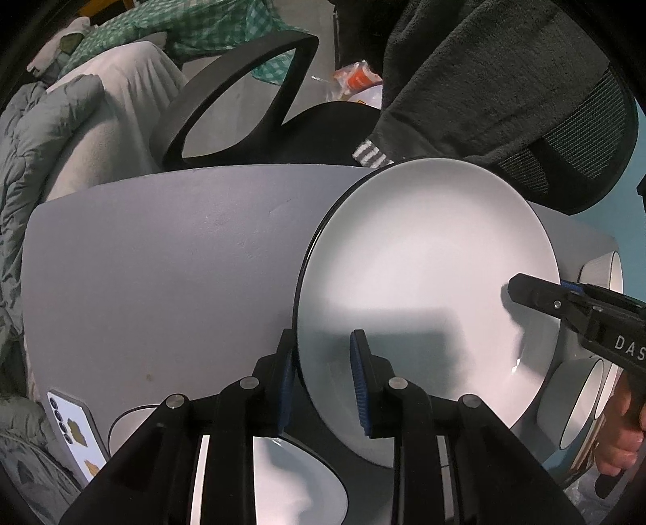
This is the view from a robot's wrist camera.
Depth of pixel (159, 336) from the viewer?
About 5.1 inches.
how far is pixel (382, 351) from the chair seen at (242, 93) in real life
About 42.2 inches.
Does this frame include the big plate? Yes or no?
Yes.
